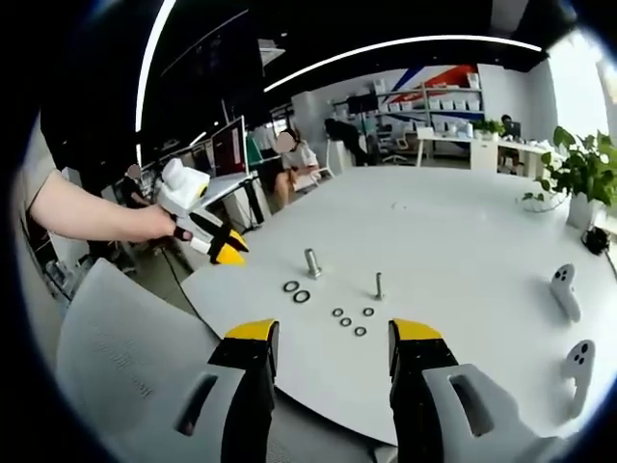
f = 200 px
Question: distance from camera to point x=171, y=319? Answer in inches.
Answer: 11 in.

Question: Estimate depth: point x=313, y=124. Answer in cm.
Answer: 444 cm.

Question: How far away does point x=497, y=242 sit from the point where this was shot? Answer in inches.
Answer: 14 in.

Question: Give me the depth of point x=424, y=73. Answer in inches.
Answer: 147 in.

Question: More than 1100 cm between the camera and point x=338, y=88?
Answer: No.

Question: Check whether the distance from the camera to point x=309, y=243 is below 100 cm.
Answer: Yes.

